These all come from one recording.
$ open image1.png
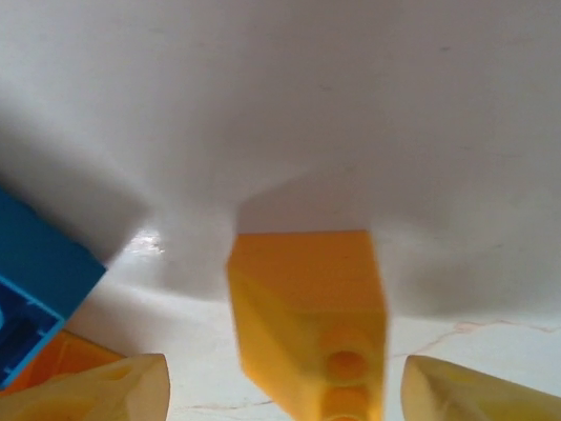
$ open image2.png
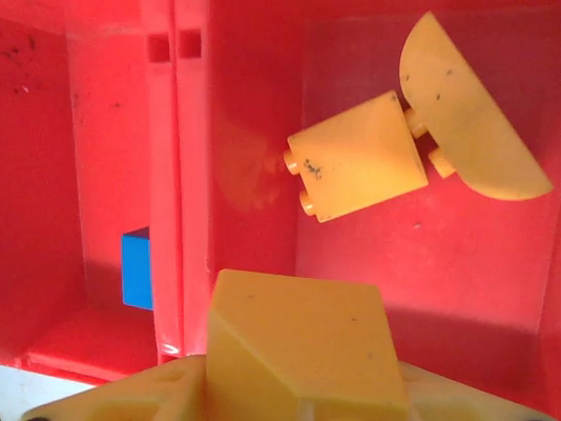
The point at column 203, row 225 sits 10.8 cm from the camera.
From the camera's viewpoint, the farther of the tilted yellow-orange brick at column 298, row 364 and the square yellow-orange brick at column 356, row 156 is the square yellow-orange brick.
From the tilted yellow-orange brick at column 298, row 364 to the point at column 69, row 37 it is 20.4 cm.
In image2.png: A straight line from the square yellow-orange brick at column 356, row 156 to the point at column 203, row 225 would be 5.7 cm long.
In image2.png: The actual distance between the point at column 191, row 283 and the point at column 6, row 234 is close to 12.3 cm.
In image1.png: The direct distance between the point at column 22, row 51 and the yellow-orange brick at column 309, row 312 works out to 7.6 cm.
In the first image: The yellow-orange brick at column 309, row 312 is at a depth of 7.3 cm.
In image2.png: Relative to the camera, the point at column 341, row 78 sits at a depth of 16.3 cm.
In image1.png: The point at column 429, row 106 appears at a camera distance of 8.2 cm.
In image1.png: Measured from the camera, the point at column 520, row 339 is 10.4 cm away.
